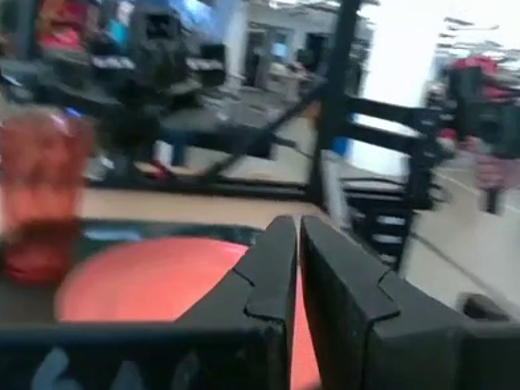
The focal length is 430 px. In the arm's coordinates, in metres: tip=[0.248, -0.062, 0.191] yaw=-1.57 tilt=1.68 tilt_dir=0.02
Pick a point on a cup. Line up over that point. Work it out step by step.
Cup: at (37, 187)
Spot straight below the gripper: below the picture
Error right in the picture ≈ -0.200 m
Error up in the picture ≈ 0.277 m
Picture right, in the arm's axes = (cos(yaw), sin(yaw)) = (cos(-1.57), sin(-1.57)) = (0.001, -1.000)
Picture up, in the arm's axes = (-sin(yaw), cos(yaw)) = (1.000, 0.001)
Move = error right · picture right + error up · picture up = -0.200 · (0.001, -1.000) + 0.277 · (1.000, 0.001) = (0.277, 0.200) m
New position = tip + move = (0.248, -0.062) + (0.277, 0.200) = (0.525, 0.138) m
Distance to move = √(0.277² + 0.200²) = 0.342 m
Lined up already (within 0.02 m)? 0.342 ≥ 0.02, so no
